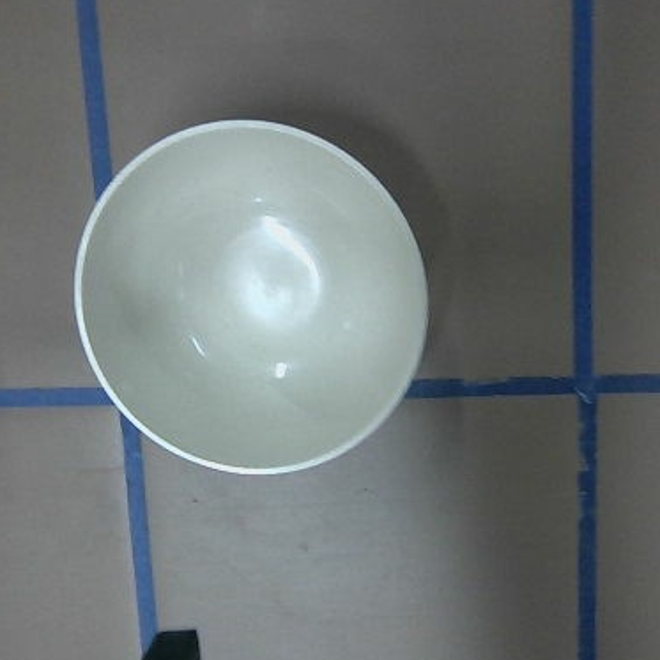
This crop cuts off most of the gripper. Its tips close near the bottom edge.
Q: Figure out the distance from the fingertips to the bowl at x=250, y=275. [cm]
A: I estimate 29.0 centimetres.
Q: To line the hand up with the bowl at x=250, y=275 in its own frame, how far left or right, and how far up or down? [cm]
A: Go 8.3 centimetres to the left and 6.6 centimetres up.
